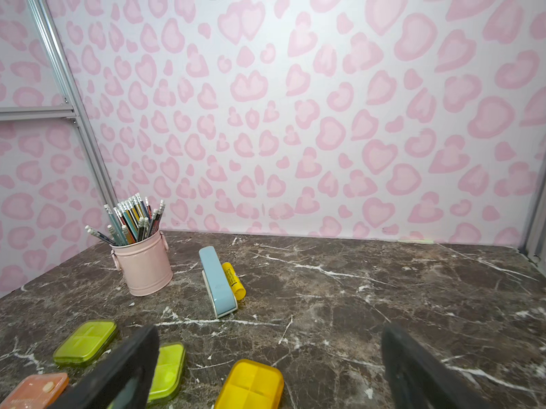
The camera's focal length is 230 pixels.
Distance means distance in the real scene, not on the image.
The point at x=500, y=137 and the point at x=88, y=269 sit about 99.6 centimeters from each other.
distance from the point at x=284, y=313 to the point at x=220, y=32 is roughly 60.2 centimeters
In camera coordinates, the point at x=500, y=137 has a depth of 46.3 centimeters.
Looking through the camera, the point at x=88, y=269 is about 60.2 centimeters away.
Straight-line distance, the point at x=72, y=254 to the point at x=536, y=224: 123.1 centimeters.
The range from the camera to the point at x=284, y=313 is 39.8 centimeters.
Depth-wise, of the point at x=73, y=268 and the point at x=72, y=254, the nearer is the point at x=73, y=268.
